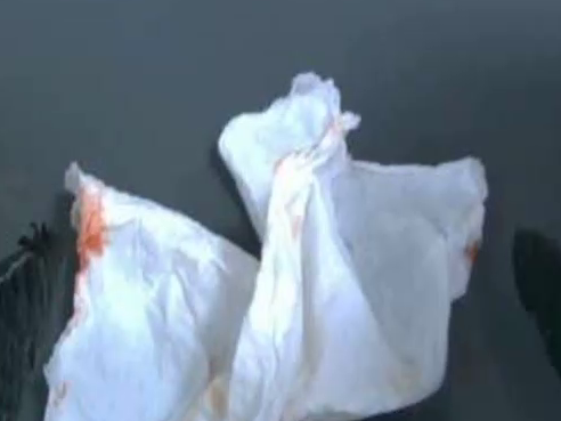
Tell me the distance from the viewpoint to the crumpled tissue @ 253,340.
Roughly 11.3 cm from the viewpoint.

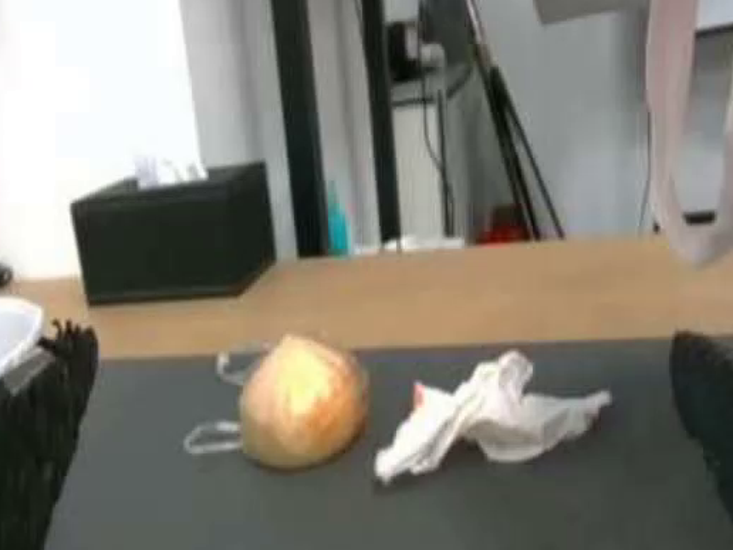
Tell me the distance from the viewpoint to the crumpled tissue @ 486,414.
Roughly 40.6 cm from the viewpoint.

